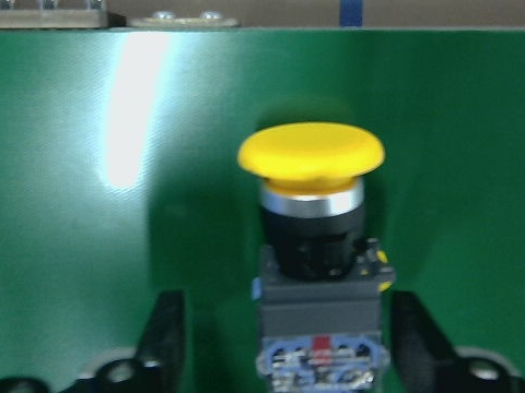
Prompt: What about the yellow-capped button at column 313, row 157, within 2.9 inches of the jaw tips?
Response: yes

